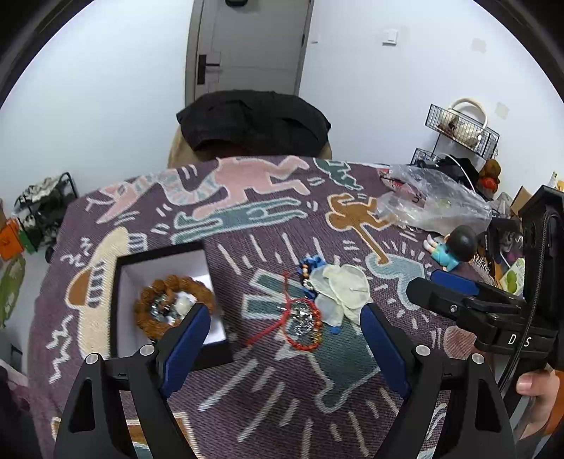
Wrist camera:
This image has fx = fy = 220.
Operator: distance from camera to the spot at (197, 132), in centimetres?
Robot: 50 centimeters.
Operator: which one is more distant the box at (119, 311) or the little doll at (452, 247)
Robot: The little doll.
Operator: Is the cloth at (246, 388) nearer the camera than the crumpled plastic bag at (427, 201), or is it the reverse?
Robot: The cloth.
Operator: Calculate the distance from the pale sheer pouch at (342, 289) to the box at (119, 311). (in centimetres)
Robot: 24 centimeters.
